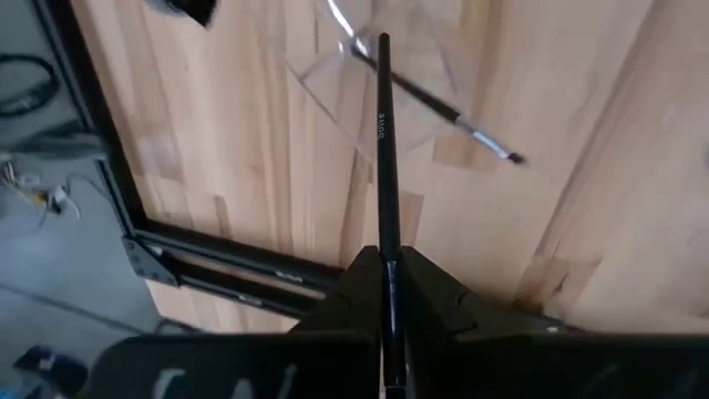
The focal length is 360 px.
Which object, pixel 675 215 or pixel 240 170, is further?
pixel 240 170

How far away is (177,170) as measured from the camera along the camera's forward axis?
0.341 metres

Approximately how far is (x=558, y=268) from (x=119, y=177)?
0.407 meters

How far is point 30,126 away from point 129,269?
6.777ft

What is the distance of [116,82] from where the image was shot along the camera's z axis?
30.4cm

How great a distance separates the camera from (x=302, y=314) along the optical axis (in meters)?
0.375

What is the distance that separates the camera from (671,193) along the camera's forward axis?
0.743 ft

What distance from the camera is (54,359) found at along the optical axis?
3.142 metres

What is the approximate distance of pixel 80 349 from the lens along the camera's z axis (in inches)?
116.19

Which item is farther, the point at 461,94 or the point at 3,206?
the point at 3,206

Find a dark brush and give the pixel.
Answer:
(383, 155)

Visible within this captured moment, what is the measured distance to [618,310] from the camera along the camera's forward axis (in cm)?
28.5

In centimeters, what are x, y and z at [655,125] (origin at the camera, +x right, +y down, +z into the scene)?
(17.6, -4.6, 20.9)

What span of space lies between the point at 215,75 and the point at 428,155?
0.567 feet

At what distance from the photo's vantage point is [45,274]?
239.0 cm

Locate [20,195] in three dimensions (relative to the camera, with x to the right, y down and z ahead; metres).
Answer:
(-1.868, -0.041, 1.968)

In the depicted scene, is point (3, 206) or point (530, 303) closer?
point (530, 303)

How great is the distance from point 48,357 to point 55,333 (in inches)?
18.79
